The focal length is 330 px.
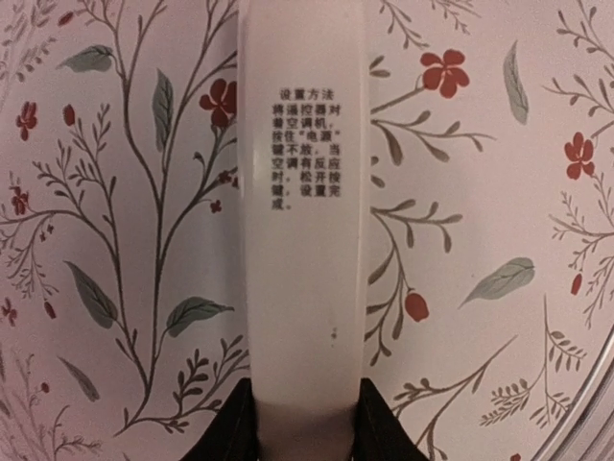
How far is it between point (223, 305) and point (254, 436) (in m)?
0.04

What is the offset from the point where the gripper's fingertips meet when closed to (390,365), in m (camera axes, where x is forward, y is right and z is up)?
(0.010, 0.029, 0.005)

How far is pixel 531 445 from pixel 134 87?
0.23m

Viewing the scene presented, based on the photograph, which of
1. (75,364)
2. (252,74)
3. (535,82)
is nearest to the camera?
(252,74)

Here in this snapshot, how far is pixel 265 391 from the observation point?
0.08m

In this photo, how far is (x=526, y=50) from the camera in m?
0.09

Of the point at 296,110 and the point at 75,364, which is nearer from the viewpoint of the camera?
the point at 296,110

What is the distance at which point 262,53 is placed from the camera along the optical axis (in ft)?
0.22

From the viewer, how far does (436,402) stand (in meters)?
0.10

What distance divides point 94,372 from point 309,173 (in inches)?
4.90

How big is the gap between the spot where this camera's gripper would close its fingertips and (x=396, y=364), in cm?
3.3

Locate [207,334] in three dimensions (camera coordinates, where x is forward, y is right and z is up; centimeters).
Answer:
(10.6, -3.3, -3.8)

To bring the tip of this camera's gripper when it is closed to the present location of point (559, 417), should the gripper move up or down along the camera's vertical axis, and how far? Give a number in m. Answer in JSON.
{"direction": "down", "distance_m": 0.036}

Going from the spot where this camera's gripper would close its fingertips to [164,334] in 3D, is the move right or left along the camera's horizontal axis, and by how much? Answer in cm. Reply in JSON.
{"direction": "left", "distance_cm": 5.1}

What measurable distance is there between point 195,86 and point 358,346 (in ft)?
0.30

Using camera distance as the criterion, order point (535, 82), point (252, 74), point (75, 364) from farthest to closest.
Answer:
1. point (75, 364)
2. point (535, 82)
3. point (252, 74)

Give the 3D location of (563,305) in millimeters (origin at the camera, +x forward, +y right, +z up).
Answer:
(97, 101, -31)

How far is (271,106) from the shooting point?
0.228ft

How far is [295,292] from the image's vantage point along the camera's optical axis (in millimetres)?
75

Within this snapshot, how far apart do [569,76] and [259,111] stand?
11.9 cm

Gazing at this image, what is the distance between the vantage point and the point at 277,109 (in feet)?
0.23

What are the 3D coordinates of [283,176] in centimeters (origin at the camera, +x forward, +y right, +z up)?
(7.1, -0.5, 1.1)

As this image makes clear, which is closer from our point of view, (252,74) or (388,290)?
(252,74)

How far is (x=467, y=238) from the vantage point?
0.320ft

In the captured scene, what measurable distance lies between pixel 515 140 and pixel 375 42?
5.8cm

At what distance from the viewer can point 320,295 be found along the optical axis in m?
0.07

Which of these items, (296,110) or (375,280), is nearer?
(296,110)
